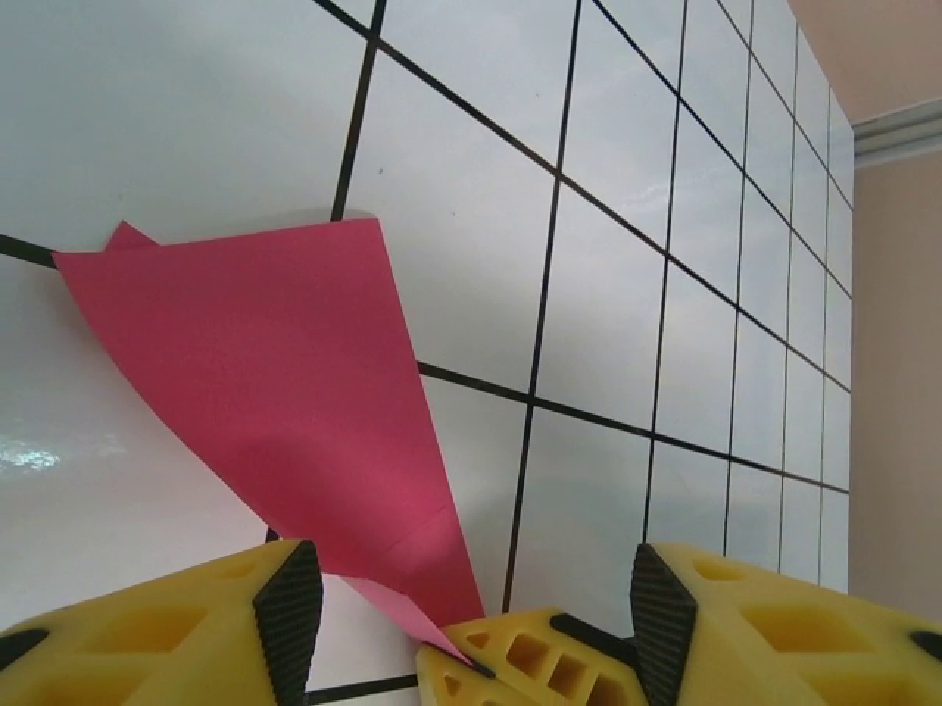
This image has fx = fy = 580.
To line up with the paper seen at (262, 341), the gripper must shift left.
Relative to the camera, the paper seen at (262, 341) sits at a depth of sixteen centimetres.
